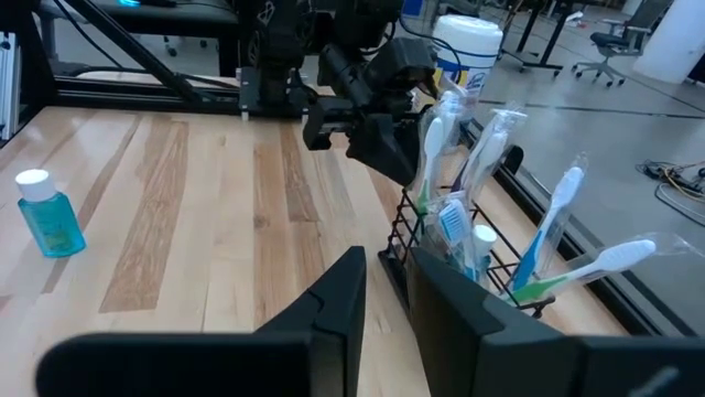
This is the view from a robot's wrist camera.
From the fingertips, the distance to the small blue bottle comes to thirty-five centimetres.
